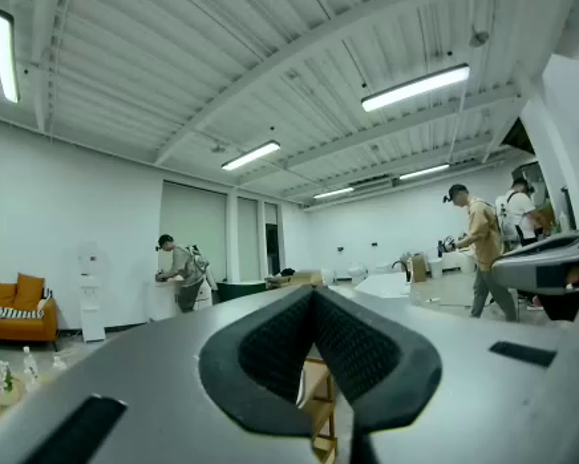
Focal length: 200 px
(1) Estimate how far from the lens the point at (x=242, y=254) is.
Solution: 4.68 m.
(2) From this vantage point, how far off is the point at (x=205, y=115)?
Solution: 1.92 m.
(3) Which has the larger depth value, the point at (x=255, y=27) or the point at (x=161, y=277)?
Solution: The point at (x=161, y=277).
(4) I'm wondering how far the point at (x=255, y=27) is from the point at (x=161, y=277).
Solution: 3.23 m.
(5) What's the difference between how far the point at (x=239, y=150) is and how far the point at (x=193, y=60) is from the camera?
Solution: 1.50 m.
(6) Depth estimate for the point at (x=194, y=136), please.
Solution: 2.56 m.
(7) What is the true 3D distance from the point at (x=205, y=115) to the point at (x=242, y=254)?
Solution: 3.29 m.
